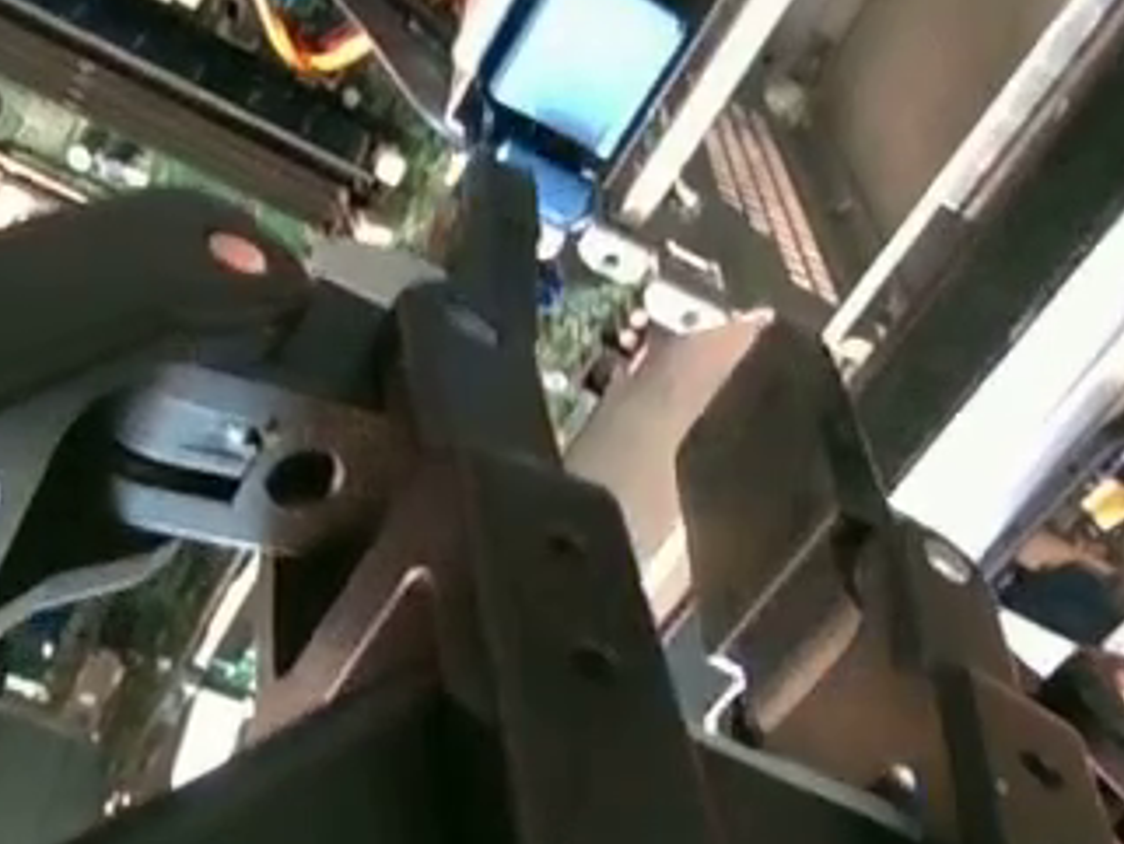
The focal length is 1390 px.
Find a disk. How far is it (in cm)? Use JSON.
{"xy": [590, 47], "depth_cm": 22.6}
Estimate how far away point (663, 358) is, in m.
0.384
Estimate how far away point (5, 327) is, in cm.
8.9
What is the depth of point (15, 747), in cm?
42.3
